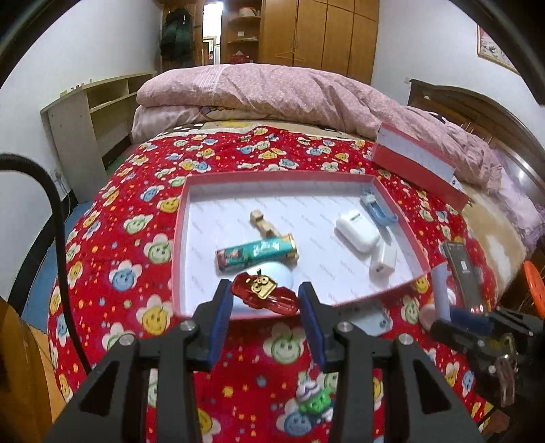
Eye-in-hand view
toward the red hair clip @ 264,295, the camera-relative depth direction for the white charger @ 383,262: closer
The horizontal direction the red tray @ 177,239 must move in the image to reach the white case @ 358,230 is right.
toward the green tube @ 255,254, the camera-relative depth direction for the red hair clip @ 264,295: farther
